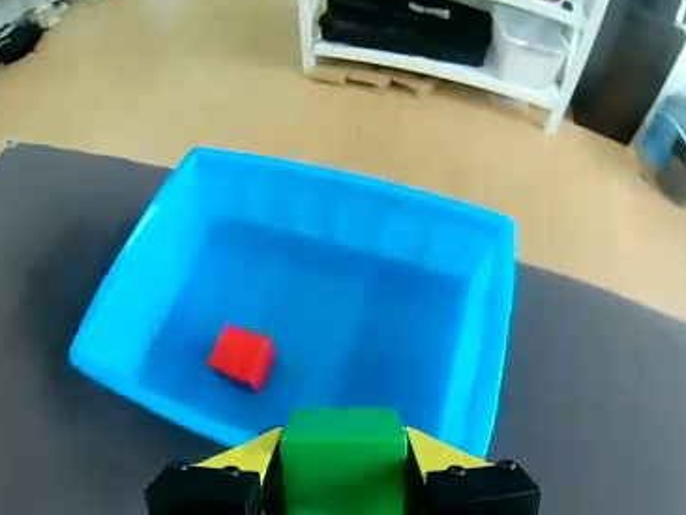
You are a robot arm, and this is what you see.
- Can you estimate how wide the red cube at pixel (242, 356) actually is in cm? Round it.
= 4
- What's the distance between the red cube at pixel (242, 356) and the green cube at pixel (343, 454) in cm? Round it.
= 15
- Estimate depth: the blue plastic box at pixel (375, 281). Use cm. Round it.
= 29
